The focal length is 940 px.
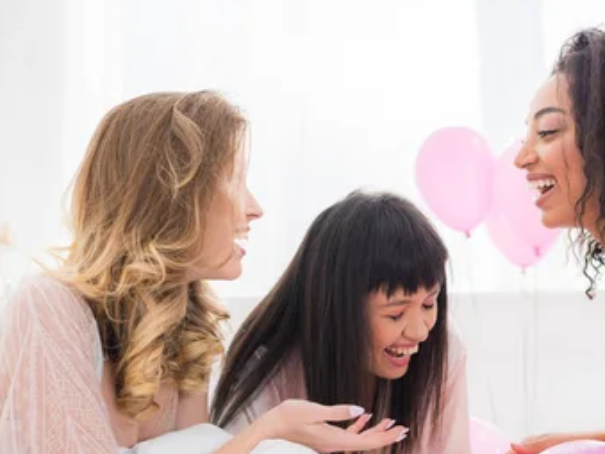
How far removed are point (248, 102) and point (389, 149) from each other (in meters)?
0.53

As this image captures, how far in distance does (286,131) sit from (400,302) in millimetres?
1899

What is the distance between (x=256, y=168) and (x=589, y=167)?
2.12m

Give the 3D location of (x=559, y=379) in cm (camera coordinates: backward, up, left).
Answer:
(-332, -55, -92)

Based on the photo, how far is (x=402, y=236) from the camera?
154 cm

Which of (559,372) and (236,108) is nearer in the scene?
(236,108)

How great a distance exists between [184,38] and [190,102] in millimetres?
2003

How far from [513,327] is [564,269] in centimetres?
35

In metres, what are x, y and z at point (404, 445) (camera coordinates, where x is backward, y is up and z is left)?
(-1.63, -0.38, -0.18)

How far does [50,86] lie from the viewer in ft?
11.1

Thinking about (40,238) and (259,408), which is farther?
(40,238)

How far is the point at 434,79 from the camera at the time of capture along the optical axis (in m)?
3.44

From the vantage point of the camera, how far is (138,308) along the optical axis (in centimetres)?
141

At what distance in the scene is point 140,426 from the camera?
1.51m

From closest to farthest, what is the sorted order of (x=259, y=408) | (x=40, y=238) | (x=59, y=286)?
(x=59, y=286), (x=259, y=408), (x=40, y=238)

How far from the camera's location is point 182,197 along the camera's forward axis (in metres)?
1.44

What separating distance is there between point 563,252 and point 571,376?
1.53ft

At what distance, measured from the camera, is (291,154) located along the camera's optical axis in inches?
132

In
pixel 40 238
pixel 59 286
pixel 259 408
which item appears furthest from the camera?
pixel 40 238

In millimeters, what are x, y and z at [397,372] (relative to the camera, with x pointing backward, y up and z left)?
(-1571, -245, -160)

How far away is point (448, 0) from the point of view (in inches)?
138

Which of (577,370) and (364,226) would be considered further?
(577,370)

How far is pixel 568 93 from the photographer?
1.34m
